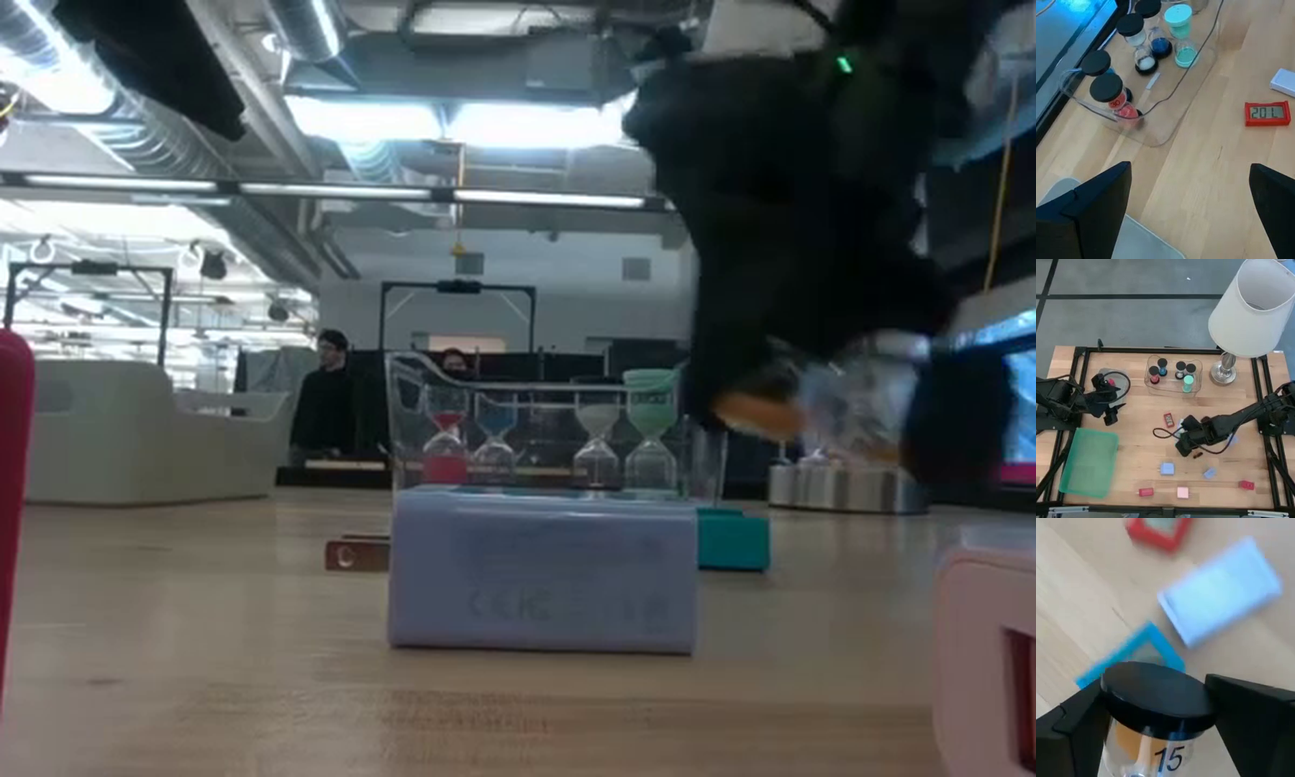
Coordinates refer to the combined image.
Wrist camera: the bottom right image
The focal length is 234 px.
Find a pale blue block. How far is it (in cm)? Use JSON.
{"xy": [1220, 590], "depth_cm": 13.4}
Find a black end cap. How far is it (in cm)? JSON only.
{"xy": [1154, 693], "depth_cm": 8.7}
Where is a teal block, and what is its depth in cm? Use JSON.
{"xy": [1129, 655], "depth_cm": 14.7}
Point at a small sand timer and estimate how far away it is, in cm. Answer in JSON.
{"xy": [1153, 712], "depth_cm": 7.4}
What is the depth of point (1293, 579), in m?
0.140
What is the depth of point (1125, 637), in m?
0.160
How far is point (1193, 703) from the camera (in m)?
0.084
